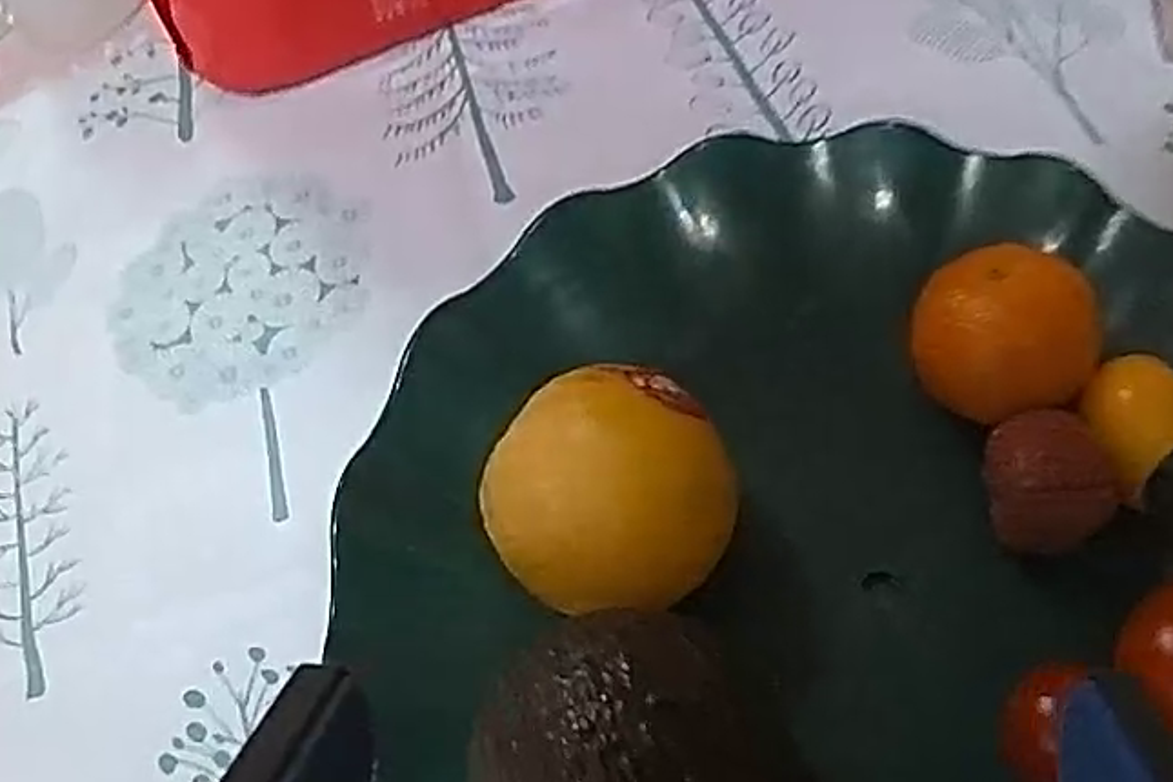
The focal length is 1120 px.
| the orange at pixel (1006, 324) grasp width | 45 millimeters |
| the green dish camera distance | 251 millimeters |
